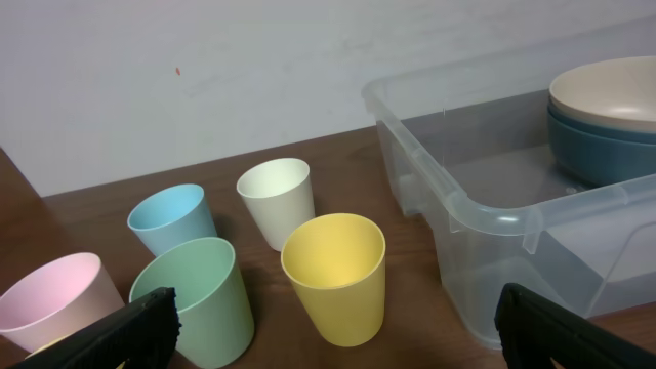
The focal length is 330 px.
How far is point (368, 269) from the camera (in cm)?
27.1
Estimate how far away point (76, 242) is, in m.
0.47
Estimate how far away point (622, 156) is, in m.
0.29
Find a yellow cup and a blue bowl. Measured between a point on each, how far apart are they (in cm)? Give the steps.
Yellow cup: at (333, 250), depth: about 28.2 cm
Blue bowl: at (607, 160), depth: about 30.7 cm
Gap in the image plane: about 26.7 cm
Depth gap = 30.7 - 28.2 = 2.5 cm
Straight-line distance = sqrt(gap in the image plane^2 + depth gap^2) = sqrt(26.7^2 + 2.5^2) = 26.8 cm
